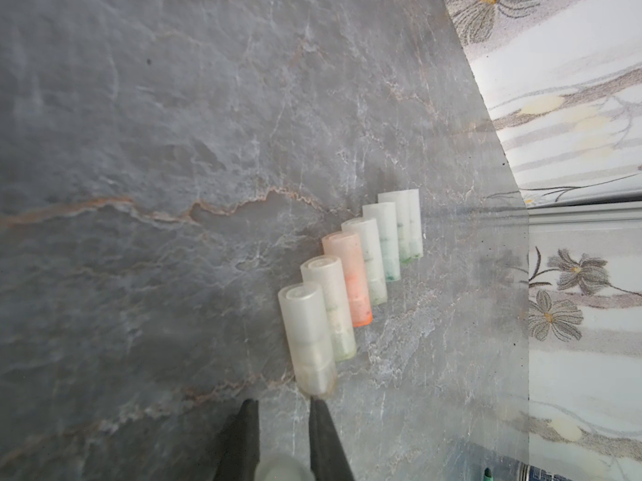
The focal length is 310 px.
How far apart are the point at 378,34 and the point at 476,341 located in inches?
11.11

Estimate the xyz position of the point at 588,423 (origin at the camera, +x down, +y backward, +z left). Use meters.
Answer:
(0.333, -0.668, -0.510)

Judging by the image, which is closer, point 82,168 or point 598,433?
point 82,168

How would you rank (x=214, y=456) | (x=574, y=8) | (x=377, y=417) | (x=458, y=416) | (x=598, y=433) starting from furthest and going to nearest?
1. (x=598, y=433)
2. (x=574, y=8)
3. (x=458, y=416)
4. (x=377, y=417)
5. (x=214, y=456)

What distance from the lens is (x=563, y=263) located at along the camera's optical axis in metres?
0.745

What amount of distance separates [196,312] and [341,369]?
0.262 feet

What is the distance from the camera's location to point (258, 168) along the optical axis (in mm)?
104

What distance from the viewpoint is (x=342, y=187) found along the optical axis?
144 millimetres

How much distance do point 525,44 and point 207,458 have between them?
1.482ft

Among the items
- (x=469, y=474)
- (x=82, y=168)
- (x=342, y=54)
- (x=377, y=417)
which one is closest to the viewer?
(x=82, y=168)

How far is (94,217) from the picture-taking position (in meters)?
0.064

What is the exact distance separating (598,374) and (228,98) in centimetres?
85.9

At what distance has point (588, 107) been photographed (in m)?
0.456

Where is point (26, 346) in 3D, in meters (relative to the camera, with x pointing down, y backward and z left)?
(0.019, -0.054, 0.057)

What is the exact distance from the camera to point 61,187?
0.194 ft

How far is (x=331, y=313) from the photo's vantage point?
114 mm

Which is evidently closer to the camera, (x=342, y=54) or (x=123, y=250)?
(x=123, y=250)

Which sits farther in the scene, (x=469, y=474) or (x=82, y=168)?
(x=469, y=474)

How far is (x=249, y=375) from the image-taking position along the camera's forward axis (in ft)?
0.324

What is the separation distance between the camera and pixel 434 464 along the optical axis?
0.232 m

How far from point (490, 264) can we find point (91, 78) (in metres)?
0.419

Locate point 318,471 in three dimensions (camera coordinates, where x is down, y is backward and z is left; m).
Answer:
(0.046, -0.067, 0.001)

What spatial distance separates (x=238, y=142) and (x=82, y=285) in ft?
0.190
